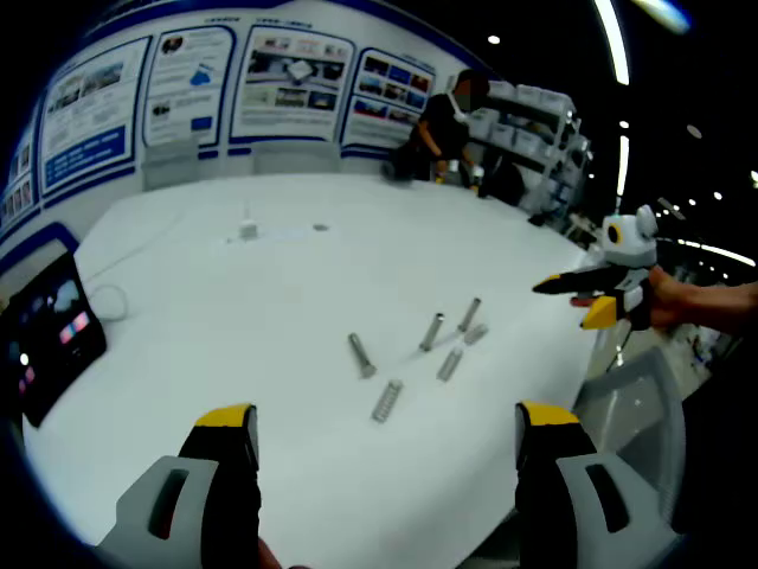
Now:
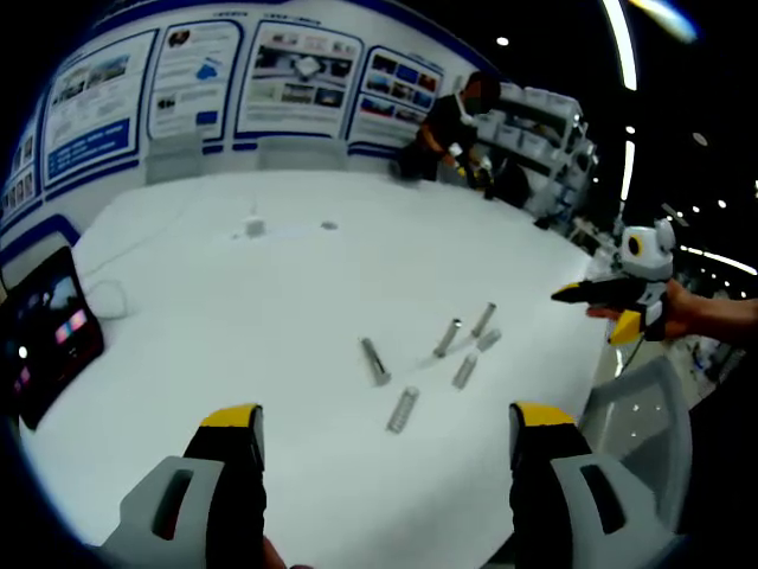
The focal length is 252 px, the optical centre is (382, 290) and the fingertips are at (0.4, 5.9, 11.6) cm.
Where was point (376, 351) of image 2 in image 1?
[362, 345]
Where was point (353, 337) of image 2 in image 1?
[341, 334]
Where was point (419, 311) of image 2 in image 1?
[406, 307]
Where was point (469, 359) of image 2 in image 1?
[455, 353]
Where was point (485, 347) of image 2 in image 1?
[472, 341]
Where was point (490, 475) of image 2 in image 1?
[479, 467]
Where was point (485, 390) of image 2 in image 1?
[471, 382]
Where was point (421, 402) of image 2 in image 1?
[405, 393]
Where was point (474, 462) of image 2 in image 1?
[462, 454]
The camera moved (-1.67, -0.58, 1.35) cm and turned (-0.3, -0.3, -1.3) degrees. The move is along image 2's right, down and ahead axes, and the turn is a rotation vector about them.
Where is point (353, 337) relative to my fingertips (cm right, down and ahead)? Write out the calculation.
Same point in image 1: (341, 334)
Lens distortion: small
With the camera's turn undone = (341, 334) rotated by (0.3, 0.3, 1.3) degrees = (341, 332)
Parallax in x = 341 - 353 = -12 px
Pixels from centre = 341 - 382 = -41 px
Depth = (focal length × move right - pixels from centre × move ahead) / parallax = (252 × (-1.67) - (-41) × 1.35) / (-12) = (-420.84 - (-55.35)) / (-12) = -365.49 / (-12) = 30.5 cm
Right of the camera = (x - centre x) × depth / focal length = (353 - 382) × 30.5 / 252 = -3.5 cm
Down from the camera = (y - centre y) × depth / focal length = (337 - 290) × 30.5 / 252 = 5.7 cm
From the fingertips = (right, down, depth) - fingertips = (-3.5, 5.7, 30.5) - (0.4, 5.9, 11.6) = (-3.9, -0.2, 18.9) cm
If I closed now, would that point be between the fingertips? no
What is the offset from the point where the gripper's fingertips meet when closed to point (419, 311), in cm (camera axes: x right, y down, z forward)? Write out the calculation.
Same point in image 1: (406, 307)
Lens distortion: too large to triangulate
Depth ≈ 37.4 cm
Right of the camera = (x - centre x) × depth / focal length = (419 - 382) × 37.4 / 252 = 5.5 cm
Down from the camera = (y - centre y) × depth / focal length = (311 - 290) × 37.4 / 252 = 3.1 cm
From the fingertips = (right, down, depth) - fingertips = (5.5, 3.1, 37.4) - (0.4, 5.9, 11.6) = (5.1, -2.8, 25.8) cm
If I closed now, would that point be between the fingertips? no
